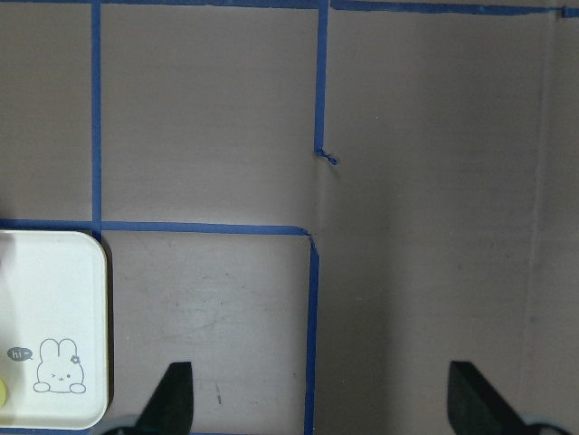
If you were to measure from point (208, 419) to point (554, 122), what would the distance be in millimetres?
507

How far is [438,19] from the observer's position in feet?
1.453

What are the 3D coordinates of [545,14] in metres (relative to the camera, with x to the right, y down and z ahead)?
(0.269, -0.215, 0.443)

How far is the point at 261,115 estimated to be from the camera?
0.451 metres

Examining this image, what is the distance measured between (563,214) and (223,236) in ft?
1.237

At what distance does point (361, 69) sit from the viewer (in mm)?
447

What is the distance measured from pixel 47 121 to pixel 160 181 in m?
0.137

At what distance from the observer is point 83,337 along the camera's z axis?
1.541 feet

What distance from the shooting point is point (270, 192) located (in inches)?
18.02

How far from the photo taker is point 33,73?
44.6 cm

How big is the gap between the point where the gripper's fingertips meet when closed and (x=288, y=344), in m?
0.324

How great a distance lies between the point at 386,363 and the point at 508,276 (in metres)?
0.168

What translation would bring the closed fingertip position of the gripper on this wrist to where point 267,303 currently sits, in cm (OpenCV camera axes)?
(-4.1, 3.8, 30.8)

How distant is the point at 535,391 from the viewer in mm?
479

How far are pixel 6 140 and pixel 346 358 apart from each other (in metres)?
0.444

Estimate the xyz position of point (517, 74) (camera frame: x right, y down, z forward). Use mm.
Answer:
(240, -153, 448)

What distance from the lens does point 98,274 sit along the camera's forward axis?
46.3 centimetres

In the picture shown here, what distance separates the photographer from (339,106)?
450 millimetres

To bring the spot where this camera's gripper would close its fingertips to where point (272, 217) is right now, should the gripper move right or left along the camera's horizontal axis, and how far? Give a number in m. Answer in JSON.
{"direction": "left", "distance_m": 0.034}

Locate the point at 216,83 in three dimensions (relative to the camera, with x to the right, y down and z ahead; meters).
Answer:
(-0.082, -0.142, 0.448)

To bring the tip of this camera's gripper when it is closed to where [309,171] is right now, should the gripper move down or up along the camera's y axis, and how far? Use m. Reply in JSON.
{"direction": "up", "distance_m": 0.108}

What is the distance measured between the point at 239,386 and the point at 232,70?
0.350 metres
